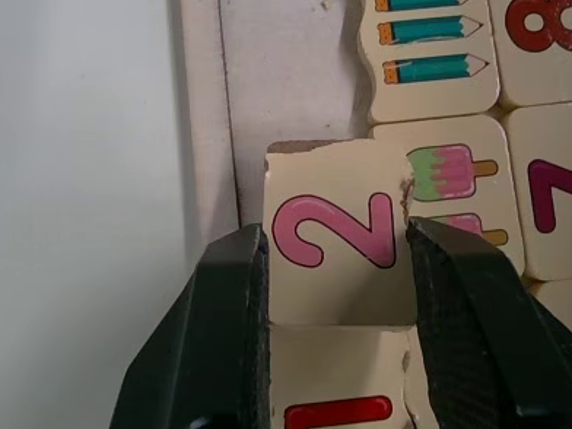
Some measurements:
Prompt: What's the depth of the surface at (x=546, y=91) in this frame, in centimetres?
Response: 11.8

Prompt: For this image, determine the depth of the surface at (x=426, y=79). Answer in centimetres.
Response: 11.7

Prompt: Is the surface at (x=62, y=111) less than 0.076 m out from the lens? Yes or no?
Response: No.

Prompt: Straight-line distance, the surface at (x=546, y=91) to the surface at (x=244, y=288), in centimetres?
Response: 8.1

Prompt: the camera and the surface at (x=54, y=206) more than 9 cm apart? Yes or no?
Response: Yes.

